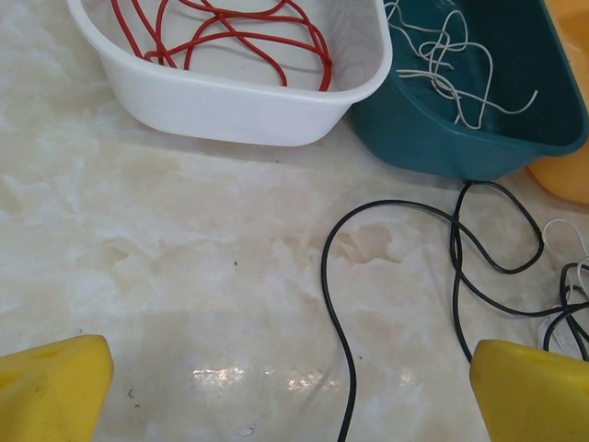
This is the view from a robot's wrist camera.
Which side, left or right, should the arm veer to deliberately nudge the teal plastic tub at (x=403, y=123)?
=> right
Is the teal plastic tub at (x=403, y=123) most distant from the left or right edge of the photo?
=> left
